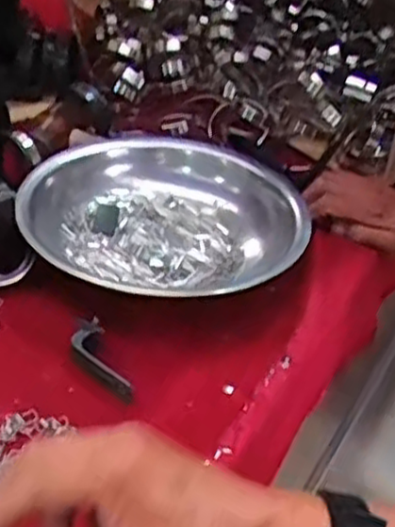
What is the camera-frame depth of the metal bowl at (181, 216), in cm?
69.4
